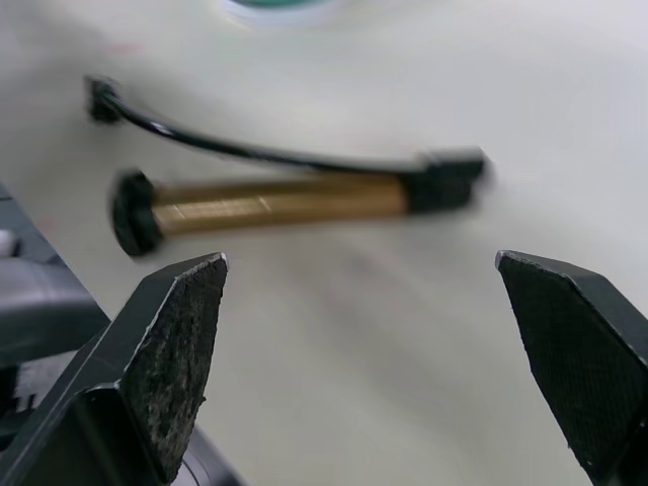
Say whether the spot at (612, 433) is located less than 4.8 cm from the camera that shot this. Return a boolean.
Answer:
false
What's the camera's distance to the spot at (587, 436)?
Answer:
approx. 6.8 cm
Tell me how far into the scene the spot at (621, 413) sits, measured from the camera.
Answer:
approx. 6.1 cm
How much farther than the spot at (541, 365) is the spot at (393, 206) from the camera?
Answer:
approx. 12.3 cm
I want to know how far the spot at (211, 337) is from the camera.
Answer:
approx. 8.9 cm
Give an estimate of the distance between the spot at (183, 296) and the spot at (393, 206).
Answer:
approx. 14.9 cm
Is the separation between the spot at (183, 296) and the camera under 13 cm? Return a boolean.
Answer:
true
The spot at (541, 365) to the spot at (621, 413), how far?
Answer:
approx. 2.2 cm
